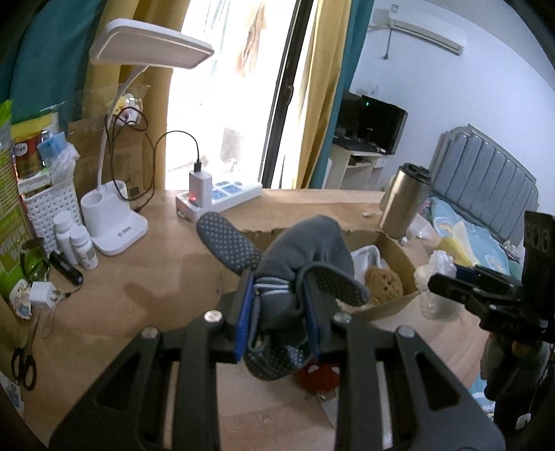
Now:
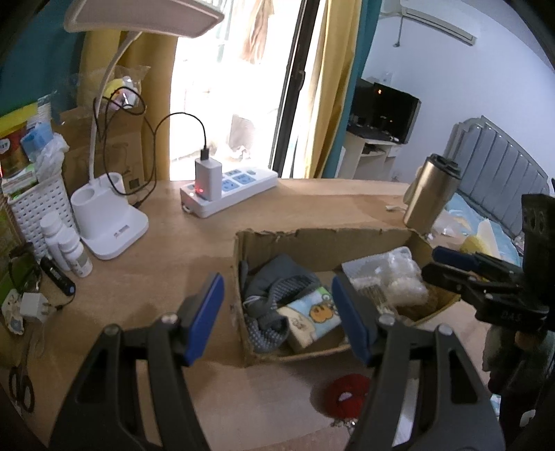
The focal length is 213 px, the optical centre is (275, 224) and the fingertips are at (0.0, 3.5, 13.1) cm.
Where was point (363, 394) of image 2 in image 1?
[329, 368]
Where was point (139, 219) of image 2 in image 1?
[140, 222]
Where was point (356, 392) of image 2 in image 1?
[322, 366]
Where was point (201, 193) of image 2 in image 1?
[193, 200]
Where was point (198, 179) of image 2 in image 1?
[191, 189]
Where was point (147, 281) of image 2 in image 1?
[147, 272]
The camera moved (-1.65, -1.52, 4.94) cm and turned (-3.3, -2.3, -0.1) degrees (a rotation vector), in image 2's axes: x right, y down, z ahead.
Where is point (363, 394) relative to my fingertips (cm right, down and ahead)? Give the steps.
Match in image 1: (329, 368)
Lens distortion: too large to triangulate
Depth by eye ≈ 12.8 cm
Right of the camera ≈ 7.6 cm
Down from the camera ≈ 14.8 cm
Offset = (right, down, depth) − fingertips = (7.6, 14.8, 12.8) − (0.0, 3.5, 13.1) = (7.6, 11.3, -0.3) cm
Would the fingertips close on that exact spot? no
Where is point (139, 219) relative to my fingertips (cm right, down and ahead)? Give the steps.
Match in image 1: (140, 222)
Lens distortion: too large to triangulate
Depth by eye ≈ 27.0 cm
Right of the camera ≈ -20.2 cm
Down from the camera ≈ -0.7 cm
Offset = (right, down, depth) − fingertips = (-20.2, -0.7, 27.0) − (0.0, 3.5, 13.1) = (-20.2, -4.2, 13.9) cm
Would the fingertips close on that exact spot? no
